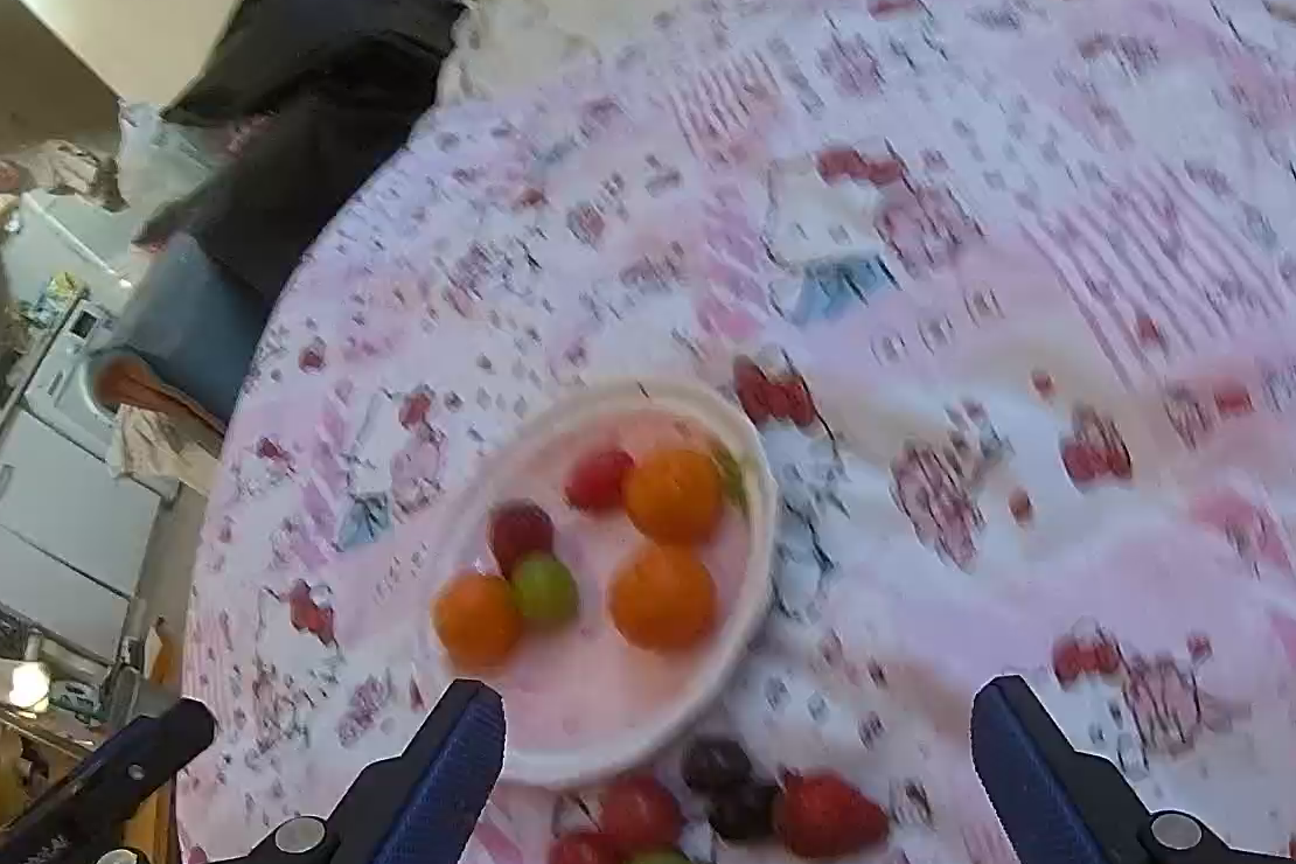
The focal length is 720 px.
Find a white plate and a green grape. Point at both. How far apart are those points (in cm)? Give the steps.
White plate: pixel (733, 655), depth ≈ 25.5 cm
Green grape: pixel (542, 591), depth ≈ 31.6 cm
Difference across the image ≈ 8.8 cm
Depth difference = 31.6 - 25.5 = 6.1 cm
Distance = sqrt(difference across the image^2 + depth difference^2) = sqrt(8.8^2 + 6.1^2) = 10.7 cm
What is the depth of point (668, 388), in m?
0.342
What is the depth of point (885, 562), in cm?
26.5
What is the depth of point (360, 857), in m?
0.069
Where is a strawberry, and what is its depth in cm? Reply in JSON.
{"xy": [823, 814], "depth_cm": 21.0}
